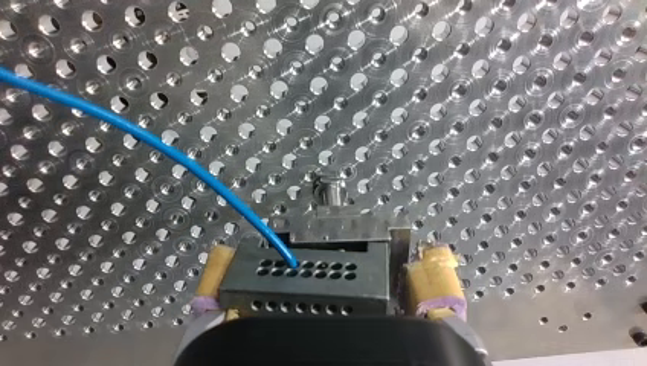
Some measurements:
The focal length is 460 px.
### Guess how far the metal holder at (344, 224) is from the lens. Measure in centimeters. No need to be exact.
13 centimeters.

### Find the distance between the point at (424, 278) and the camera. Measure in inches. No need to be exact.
5 inches.

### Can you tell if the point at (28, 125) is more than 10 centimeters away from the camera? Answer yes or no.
Yes.

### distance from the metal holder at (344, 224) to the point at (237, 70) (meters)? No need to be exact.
0.13 meters.

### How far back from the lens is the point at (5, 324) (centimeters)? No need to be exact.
30 centimeters.

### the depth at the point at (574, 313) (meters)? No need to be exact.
0.31 meters.

